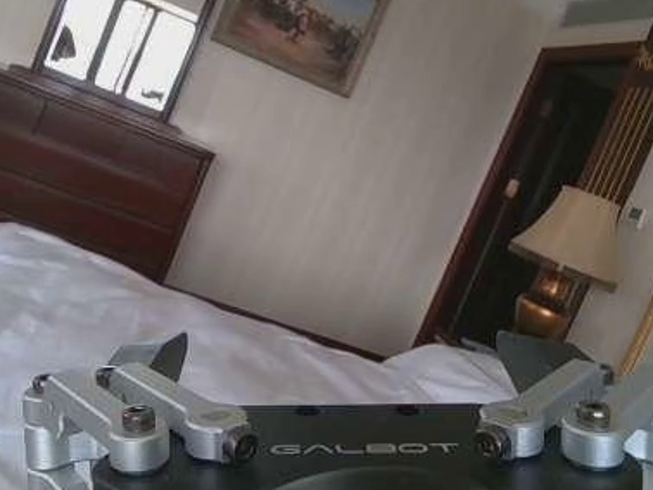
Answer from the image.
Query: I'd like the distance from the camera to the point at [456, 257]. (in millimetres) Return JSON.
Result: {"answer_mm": 3919}
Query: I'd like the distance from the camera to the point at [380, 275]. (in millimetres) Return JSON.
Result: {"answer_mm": 3904}
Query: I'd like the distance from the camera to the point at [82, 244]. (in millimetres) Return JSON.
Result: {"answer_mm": 2982}
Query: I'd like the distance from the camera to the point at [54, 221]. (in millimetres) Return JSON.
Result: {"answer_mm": 2928}
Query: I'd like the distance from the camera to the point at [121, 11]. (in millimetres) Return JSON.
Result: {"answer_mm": 3183}
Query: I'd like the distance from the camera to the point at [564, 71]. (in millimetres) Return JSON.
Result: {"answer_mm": 3658}
